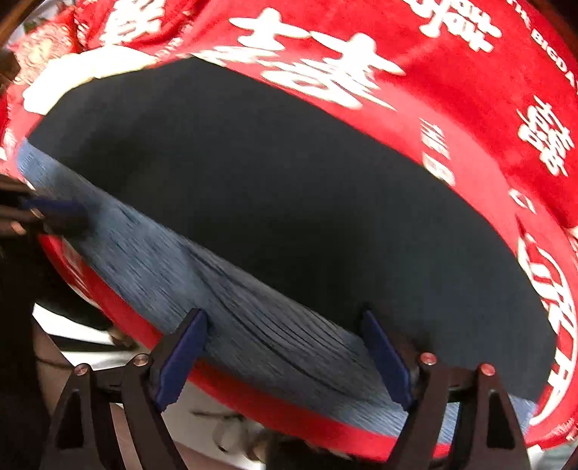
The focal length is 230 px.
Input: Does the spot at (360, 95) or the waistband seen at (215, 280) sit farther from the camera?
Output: The spot at (360, 95).
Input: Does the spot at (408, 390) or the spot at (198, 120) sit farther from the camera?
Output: The spot at (198, 120).
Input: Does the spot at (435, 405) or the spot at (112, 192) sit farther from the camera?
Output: The spot at (112, 192).
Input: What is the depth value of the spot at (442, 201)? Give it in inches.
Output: About 5.1 inches.
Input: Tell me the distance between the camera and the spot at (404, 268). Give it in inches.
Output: About 4.6 inches.
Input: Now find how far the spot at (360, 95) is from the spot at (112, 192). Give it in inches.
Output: About 11.3 inches.
